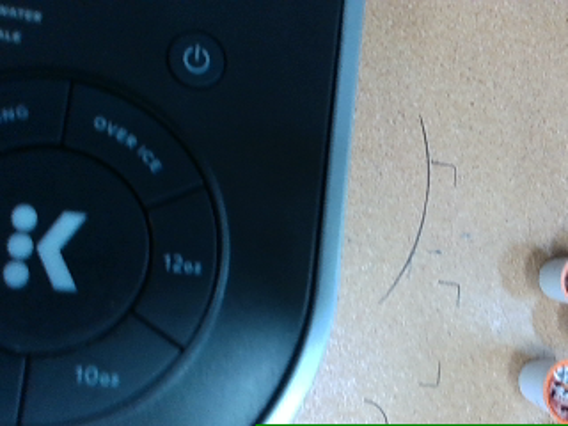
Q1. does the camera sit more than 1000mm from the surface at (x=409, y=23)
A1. No

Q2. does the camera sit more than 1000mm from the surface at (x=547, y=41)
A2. No

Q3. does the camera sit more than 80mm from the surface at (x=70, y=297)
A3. Yes

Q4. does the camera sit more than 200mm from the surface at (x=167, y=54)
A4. No

